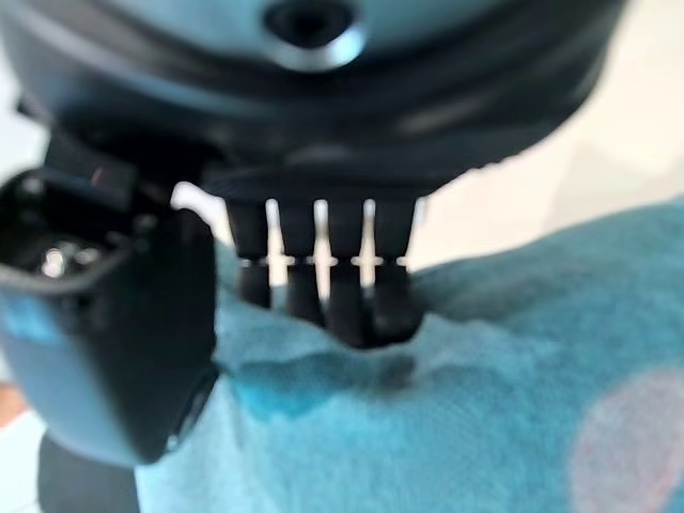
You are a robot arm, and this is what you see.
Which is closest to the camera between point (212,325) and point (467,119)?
point (467,119)

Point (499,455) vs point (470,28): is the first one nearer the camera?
nope

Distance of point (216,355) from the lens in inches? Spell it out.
four inches

